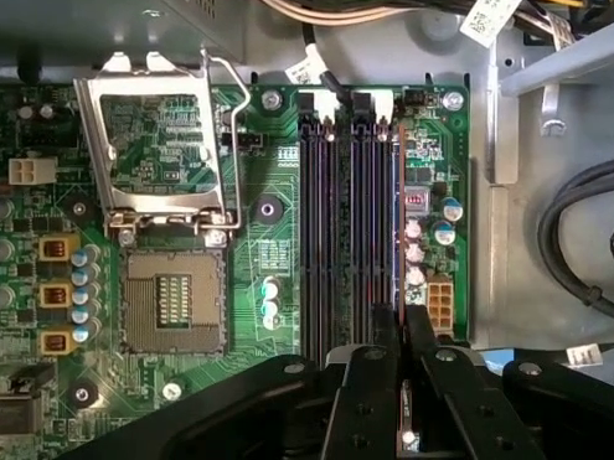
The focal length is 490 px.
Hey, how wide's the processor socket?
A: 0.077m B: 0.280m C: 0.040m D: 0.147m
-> C: 0.040m
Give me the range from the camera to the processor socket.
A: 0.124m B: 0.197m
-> B: 0.197m
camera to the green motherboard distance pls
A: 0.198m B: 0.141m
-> A: 0.198m
